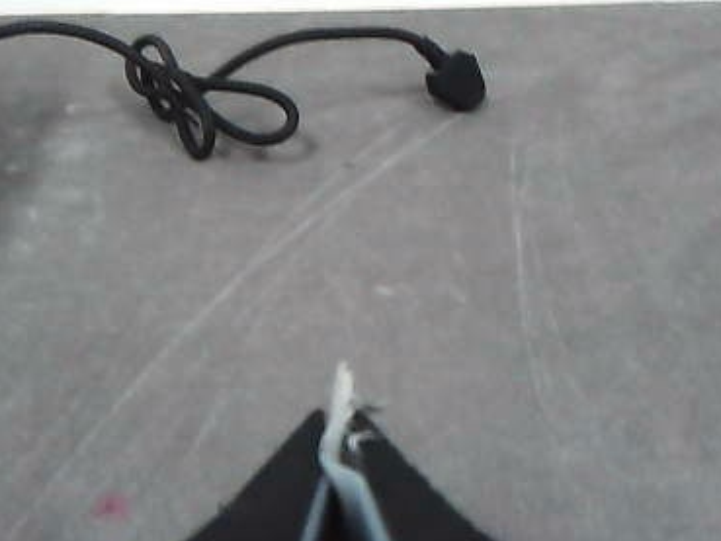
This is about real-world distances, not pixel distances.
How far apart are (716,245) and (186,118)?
0.955 feet

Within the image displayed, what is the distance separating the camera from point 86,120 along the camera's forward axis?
54.0 cm

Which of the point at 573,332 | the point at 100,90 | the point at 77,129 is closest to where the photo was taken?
the point at 573,332

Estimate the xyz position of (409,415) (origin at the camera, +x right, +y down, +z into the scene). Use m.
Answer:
(0.018, 0.054, 0.328)

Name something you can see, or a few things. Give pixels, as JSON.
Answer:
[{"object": "cord", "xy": [190, 96]}]

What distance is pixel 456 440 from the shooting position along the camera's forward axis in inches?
12.50

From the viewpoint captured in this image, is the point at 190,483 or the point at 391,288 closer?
the point at 190,483

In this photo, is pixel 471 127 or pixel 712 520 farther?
pixel 471 127

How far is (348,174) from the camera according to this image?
1.592 feet

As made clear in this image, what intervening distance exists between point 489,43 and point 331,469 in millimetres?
598

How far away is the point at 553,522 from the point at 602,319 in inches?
4.59

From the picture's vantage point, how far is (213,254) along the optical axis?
41.5 centimetres

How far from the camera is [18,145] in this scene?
50.9 cm

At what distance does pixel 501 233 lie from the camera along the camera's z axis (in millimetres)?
436

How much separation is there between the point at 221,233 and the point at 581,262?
0.173 metres

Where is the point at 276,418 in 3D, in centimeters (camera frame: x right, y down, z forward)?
(-3.1, 5.5, 32.4)

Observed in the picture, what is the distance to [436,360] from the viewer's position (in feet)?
1.162

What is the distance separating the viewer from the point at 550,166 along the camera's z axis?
0.497 m
